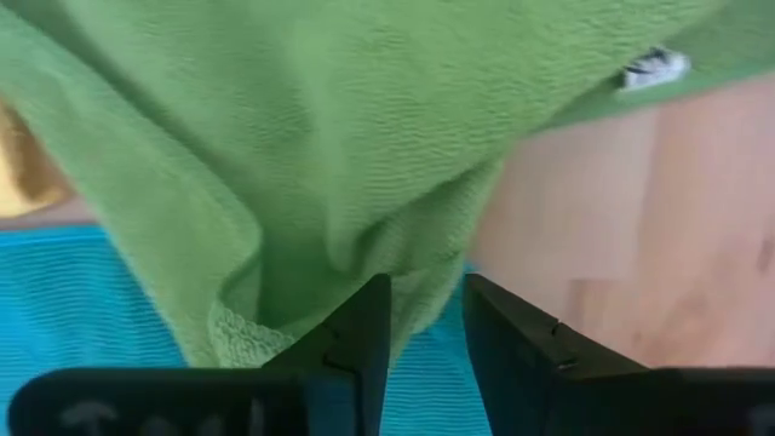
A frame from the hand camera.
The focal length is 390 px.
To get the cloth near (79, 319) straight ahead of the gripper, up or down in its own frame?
down
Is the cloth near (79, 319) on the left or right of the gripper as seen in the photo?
left
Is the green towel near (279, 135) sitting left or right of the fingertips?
left
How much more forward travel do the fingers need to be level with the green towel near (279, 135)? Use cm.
1.9
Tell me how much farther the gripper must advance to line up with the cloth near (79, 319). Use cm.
1.9
